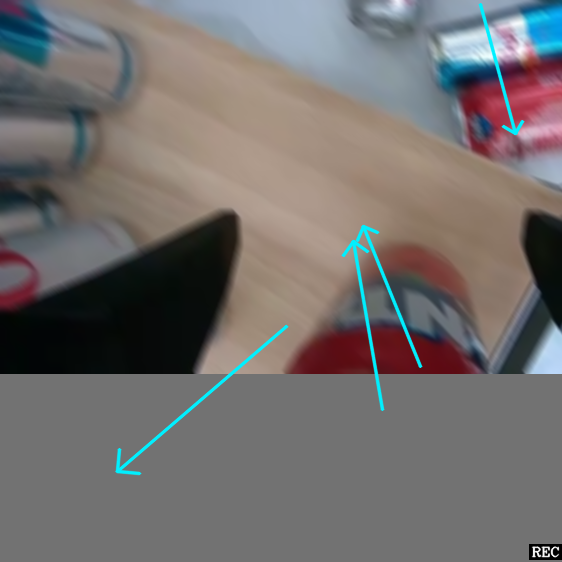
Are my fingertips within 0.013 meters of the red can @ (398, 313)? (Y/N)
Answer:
N
